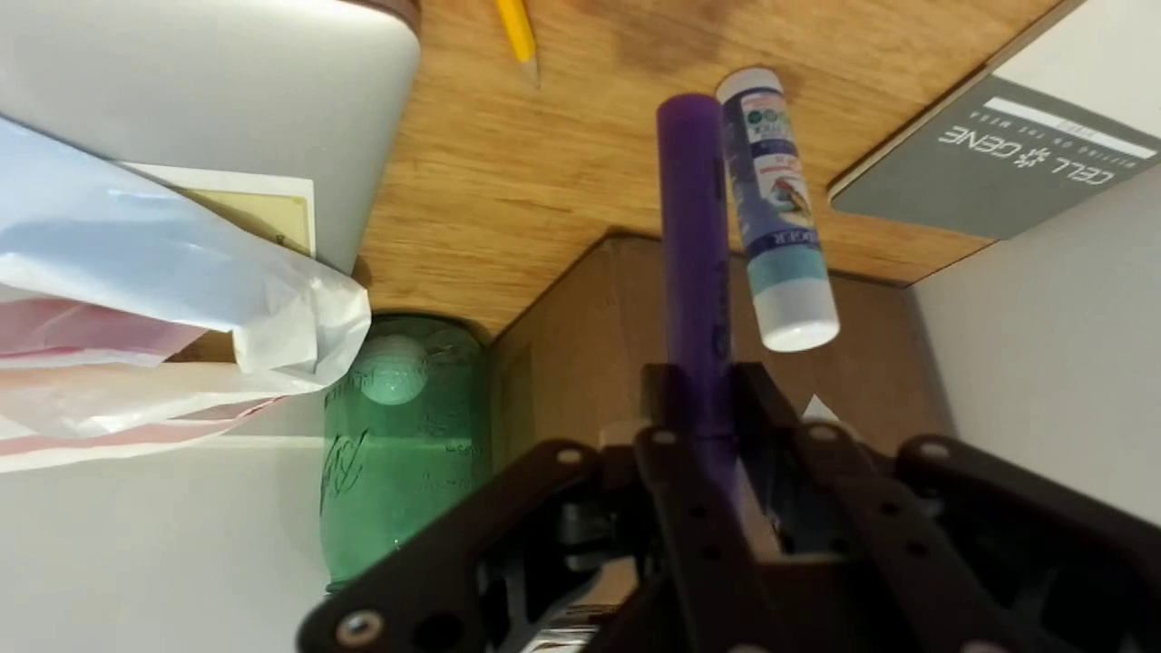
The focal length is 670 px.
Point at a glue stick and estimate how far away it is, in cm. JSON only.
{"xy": [792, 296], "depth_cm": 19.4}
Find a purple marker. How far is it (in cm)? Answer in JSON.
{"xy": [695, 238], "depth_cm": 16.7}
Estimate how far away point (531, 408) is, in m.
0.368
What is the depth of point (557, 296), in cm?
35.2
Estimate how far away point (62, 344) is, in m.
0.201
